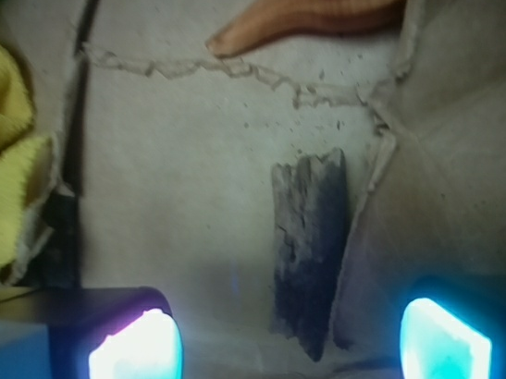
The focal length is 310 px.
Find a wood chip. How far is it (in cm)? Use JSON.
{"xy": [310, 250], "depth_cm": 10.0}
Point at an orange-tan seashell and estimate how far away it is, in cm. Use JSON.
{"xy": [306, 10], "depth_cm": 8.3}
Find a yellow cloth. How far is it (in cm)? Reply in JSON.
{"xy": [11, 158], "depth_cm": 9.3}
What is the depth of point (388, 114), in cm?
8.6
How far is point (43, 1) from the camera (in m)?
0.102
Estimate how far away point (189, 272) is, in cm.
11.5
